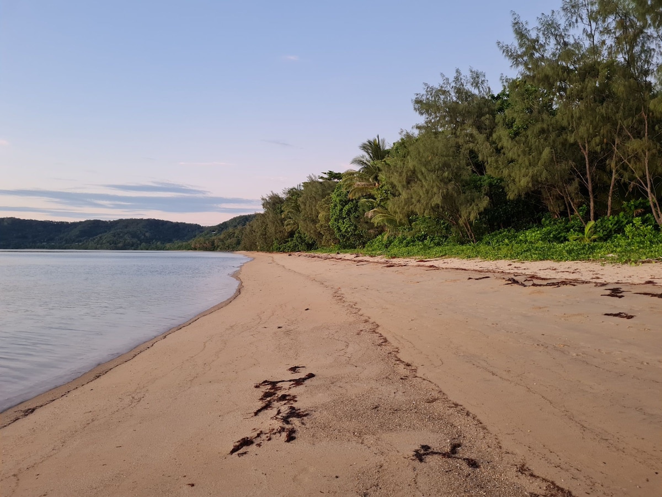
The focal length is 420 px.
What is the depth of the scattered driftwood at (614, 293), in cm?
681.8
